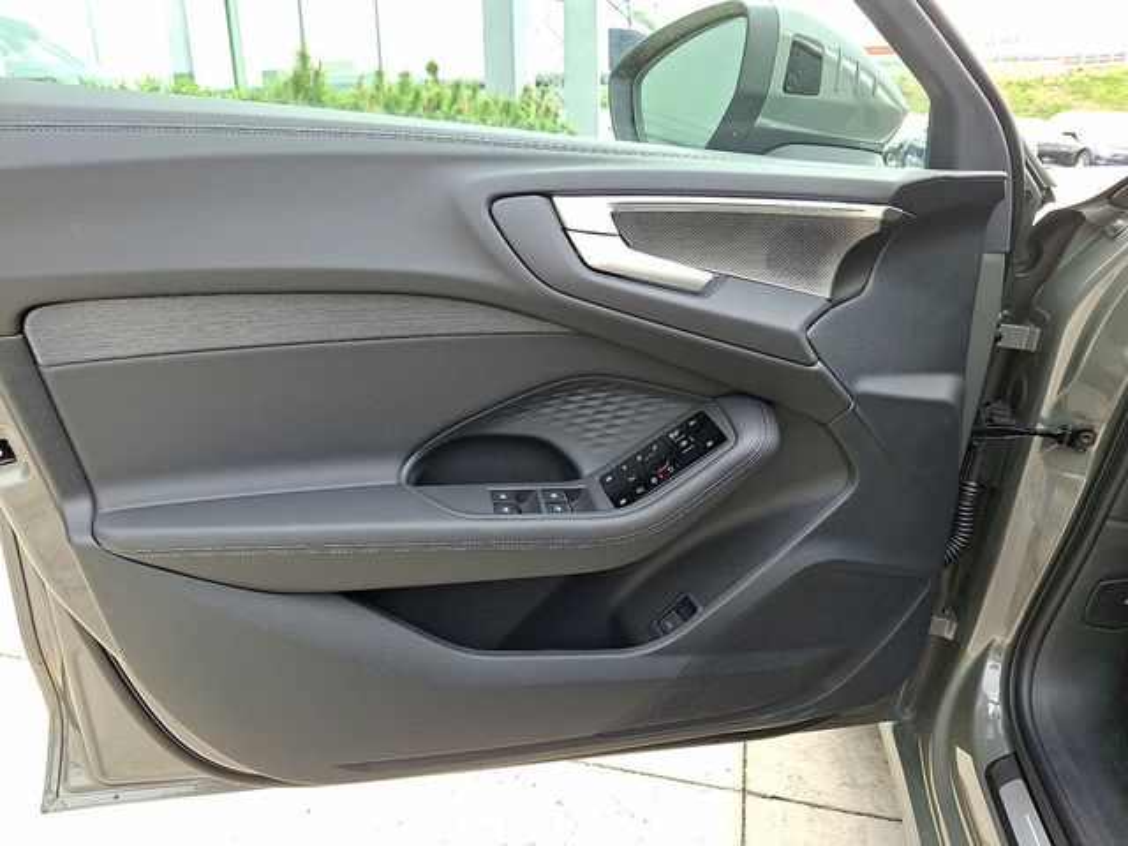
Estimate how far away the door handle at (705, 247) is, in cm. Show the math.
Edges: (551, 201), (902, 216)
Real size: about 32.3 cm
Size in the image = sqrt((902 - 551)^2 + (216 - 201)^2) = 351 px
Focal length: about 810 px
Distance = focal length * real size / size in the image = 810 * 32.3 / 351 = 74.5 cm
